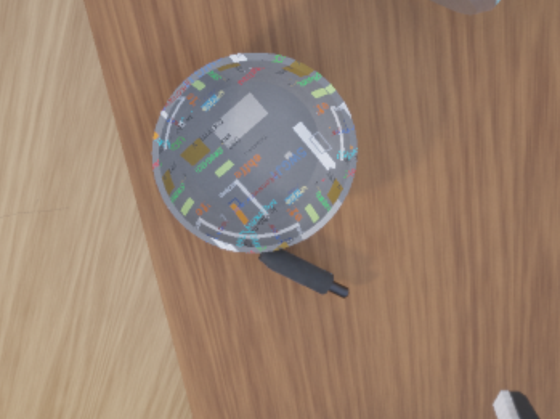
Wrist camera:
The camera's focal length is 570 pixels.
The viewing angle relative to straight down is 21°.
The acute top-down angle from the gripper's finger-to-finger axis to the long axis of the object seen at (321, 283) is 28°.
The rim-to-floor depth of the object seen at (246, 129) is 1.6 centimeters.
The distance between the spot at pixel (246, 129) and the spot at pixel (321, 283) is 7.8 centimeters.
